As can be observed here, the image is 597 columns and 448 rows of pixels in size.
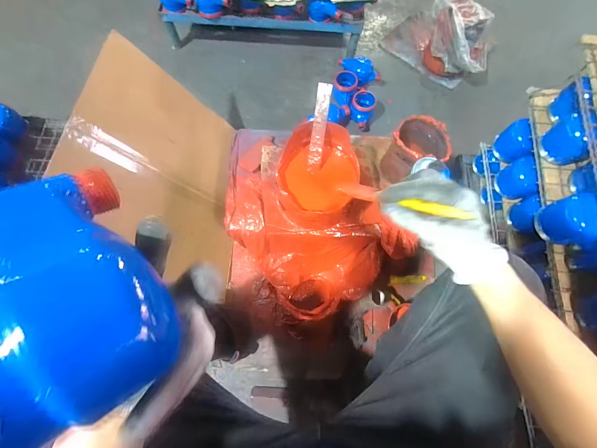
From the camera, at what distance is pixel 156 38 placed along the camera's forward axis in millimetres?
1099

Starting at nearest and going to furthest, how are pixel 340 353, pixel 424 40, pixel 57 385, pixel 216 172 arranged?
pixel 57 385
pixel 340 353
pixel 216 172
pixel 424 40

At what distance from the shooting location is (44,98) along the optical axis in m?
1.037

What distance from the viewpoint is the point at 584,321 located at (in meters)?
0.495

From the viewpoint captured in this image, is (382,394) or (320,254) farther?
(320,254)

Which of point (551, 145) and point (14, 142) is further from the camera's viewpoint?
point (14, 142)

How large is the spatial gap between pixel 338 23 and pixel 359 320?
977 millimetres

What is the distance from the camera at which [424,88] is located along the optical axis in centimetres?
107.6

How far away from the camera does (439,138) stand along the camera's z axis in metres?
0.579

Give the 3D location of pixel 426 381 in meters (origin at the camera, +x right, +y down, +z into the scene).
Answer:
(0.177, 0.218, 0.393)

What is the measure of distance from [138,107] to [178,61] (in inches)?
24.93

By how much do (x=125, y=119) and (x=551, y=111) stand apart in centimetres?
93.5

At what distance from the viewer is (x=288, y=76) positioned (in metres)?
1.168

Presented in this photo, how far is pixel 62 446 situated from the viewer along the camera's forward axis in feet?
0.769

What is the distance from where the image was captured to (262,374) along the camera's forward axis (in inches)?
29.18

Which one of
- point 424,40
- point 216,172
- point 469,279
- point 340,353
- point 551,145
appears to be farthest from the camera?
point 424,40

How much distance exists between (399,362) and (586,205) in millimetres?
414

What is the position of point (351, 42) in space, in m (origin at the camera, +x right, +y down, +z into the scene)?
(0.196, -0.673, 1.053)

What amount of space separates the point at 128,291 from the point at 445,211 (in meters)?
0.301

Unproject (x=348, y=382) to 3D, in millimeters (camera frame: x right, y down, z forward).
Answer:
(128, 411, 732)

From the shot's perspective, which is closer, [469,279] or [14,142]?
[469,279]

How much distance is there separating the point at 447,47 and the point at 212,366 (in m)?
1.215

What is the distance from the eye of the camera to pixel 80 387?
0.374ft
